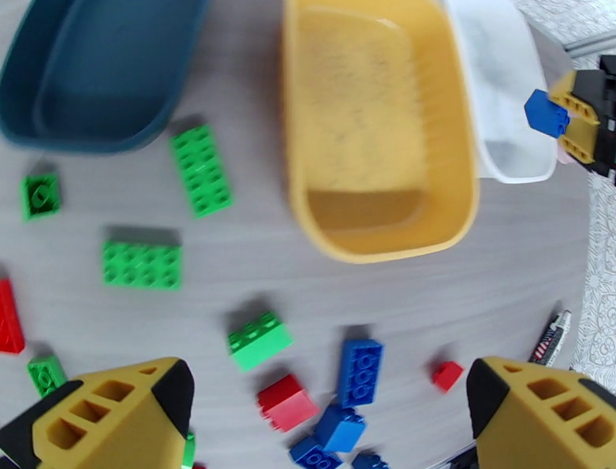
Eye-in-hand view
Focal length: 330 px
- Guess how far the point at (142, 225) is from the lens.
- 23.3cm
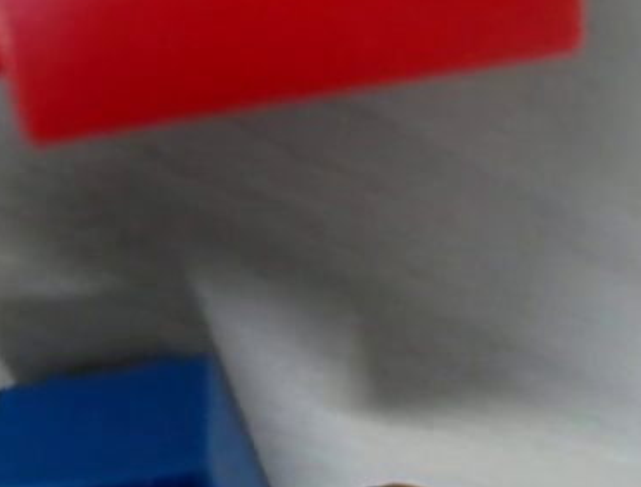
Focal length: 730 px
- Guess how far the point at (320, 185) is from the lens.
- 8.5cm
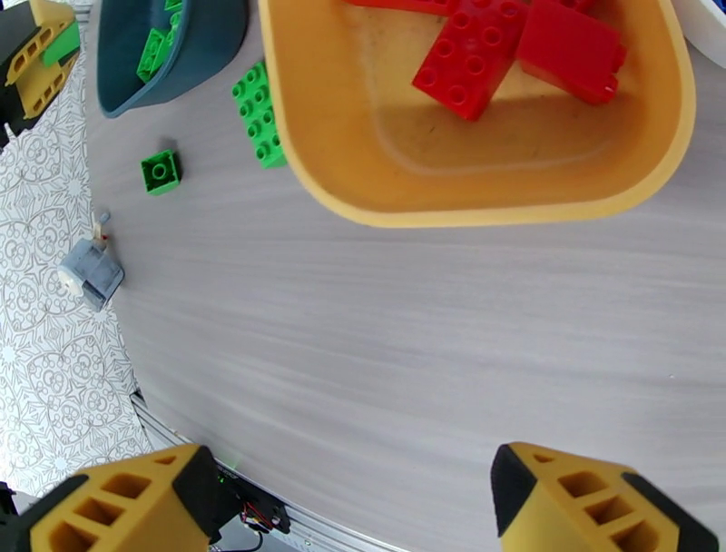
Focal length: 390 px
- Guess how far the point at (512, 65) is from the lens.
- 14.7cm
